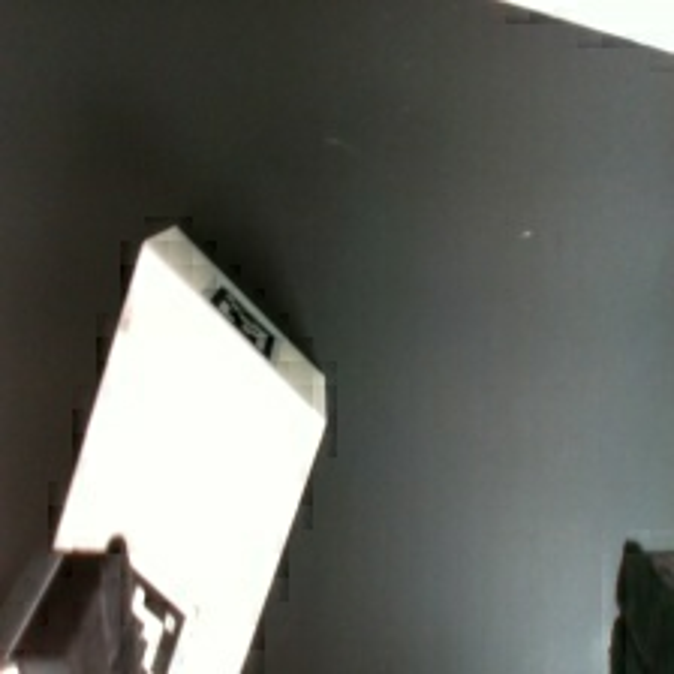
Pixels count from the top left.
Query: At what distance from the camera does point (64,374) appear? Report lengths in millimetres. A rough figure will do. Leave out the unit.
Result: 165
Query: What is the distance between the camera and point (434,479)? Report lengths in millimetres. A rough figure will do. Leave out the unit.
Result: 175
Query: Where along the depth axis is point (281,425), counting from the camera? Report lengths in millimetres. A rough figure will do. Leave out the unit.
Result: 139
